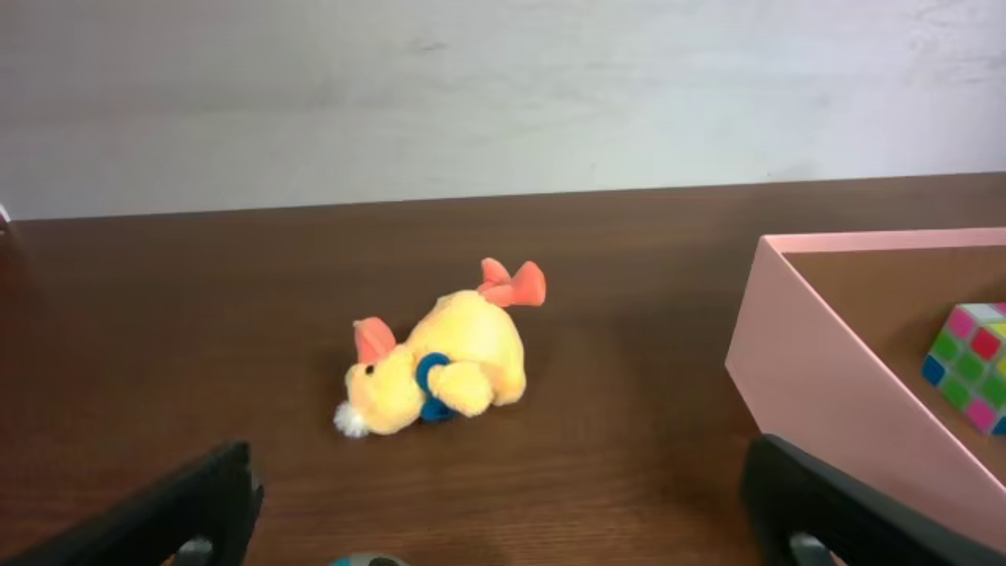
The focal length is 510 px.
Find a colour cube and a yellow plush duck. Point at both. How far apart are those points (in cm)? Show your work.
Colour cube: at (965, 360), depth ≈ 31.1 cm
Yellow plush duck: at (431, 378), depth ≈ 29.7 cm
Gap across the image ≈ 32.7 cm
Depth gap = 31.1 - 29.7 = 1.4 cm
Distance = √(gap across the image² + depth gap²) = √(32.7² + 1.4²) = 32.7 cm
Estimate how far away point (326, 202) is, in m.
0.62
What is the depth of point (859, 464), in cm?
22.3
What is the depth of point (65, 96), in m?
0.55
